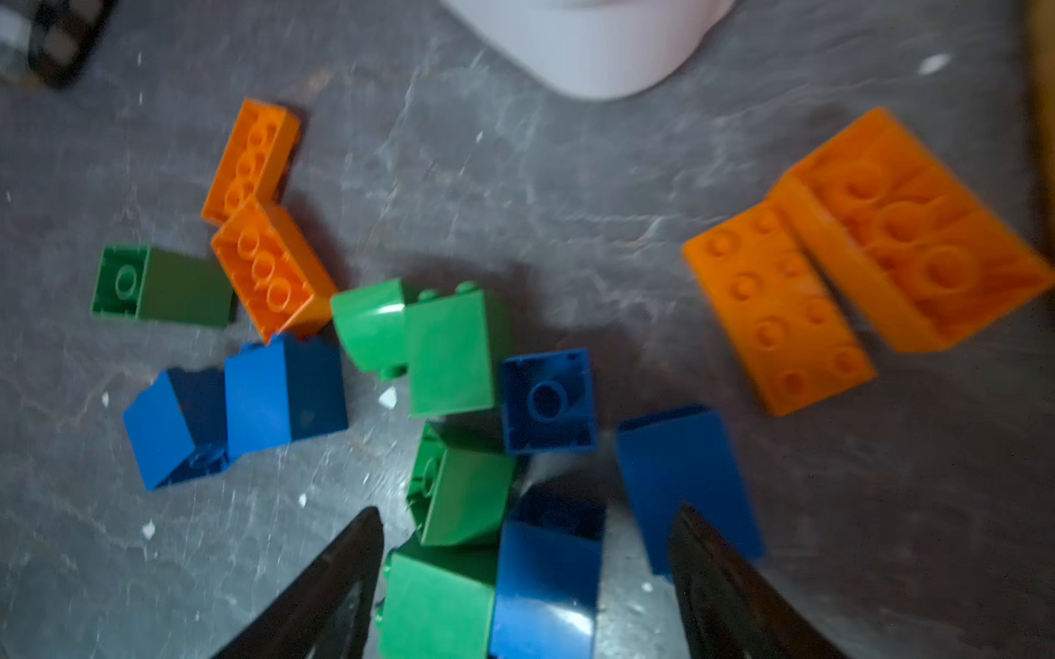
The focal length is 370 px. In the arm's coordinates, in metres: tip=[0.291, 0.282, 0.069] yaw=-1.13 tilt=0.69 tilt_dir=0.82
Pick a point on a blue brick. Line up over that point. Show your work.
Blue brick: pixel (548, 570)
Where the gripper would land: (558, 480)
Error right in the picture ≈ 0.003 m
Error up in the picture ≈ -0.018 m
Picture right, in the arm's axes = (cos(yaw), sin(yaw)) = (cos(-1.13), sin(-1.13)) = (0.427, -0.904)
Picture up, in the arm's axes = (-sin(yaw), cos(yaw)) = (0.904, 0.427)
Move = error right × picture right + error up × picture up = 0.003 × (0.427, -0.904) + (-0.018) × (0.904, 0.427) = (-0.015, -0.010) m
New position = tip + move = (0.291, 0.282) + (-0.015, -0.010) = (0.276, 0.272) m
Length of the move = √((-0.015)² + (-0.010)²) = 0.018 m
Lined up to begin with (within 0.02 m)? 0.018 < 0.02, so yes
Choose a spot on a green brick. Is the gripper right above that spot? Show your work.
Green brick: pixel (462, 496)
Where the gripper would land: (558, 480)
Error right in the picture ≈ -0.029 m
Error up in the picture ≈ -0.002 m
Picture right, in the arm's axes = (cos(yaw), sin(yaw)) = (cos(-1.13), sin(-1.13)) = (0.427, -0.904)
Picture up, in the arm's axes = (-sin(yaw), cos(yaw)) = (0.904, 0.427)
Move = error right × picture right + error up × picture up = -0.029 × (0.427, -0.904) + (-0.002) × (0.904, 0.427) = (-0.014, 0.025) m
New position = tip + move = (0.291, 0.282) + (-0.014, 0.025) = (0.277, 0.307) m
Length of the move = √((-0.014)² + 0.025²) = 0.029 m
Lined up (within 0.02 m)? 0.029 ≥ 0.02, so no
